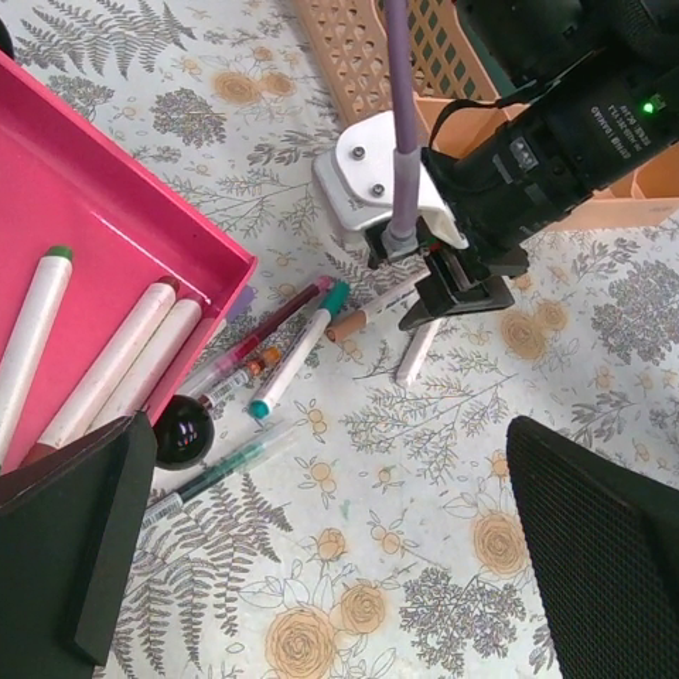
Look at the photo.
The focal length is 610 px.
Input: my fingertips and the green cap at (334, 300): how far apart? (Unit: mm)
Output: 287
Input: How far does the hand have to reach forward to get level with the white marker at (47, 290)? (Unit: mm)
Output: 91
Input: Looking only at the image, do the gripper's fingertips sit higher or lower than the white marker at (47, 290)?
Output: lower
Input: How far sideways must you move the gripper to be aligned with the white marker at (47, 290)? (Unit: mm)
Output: 113 to the left
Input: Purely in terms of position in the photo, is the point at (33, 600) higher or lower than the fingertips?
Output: lower
